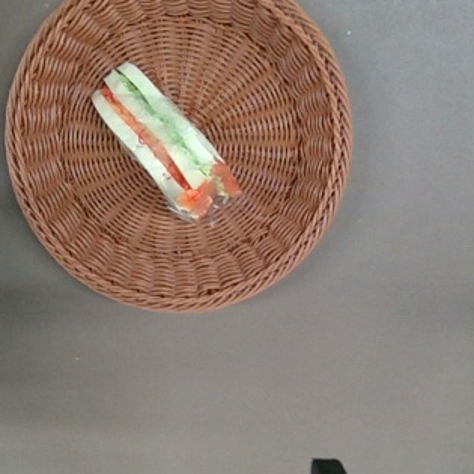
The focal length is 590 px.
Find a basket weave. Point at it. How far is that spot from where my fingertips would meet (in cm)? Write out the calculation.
Where the fingertips would meet: at (144, 468), depth ≈ 16.3 cm
Basket weave: at (224, 44), depth ≈ 50.5 cm
Forward = object depth - fingertip depth = 50.5 - 16.3 = 34.2 cm
Right of the fingertips ≈ 4.4 cm
Down from the fingertips ≈ -25.8 cm
Straight-line distance = √(forward² + right² + down²) = √(34.2² + 4.4² + (-25.8)²) = 43.1 cm
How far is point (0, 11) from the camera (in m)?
0.516
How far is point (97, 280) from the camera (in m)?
0.535
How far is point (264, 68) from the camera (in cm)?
51.2
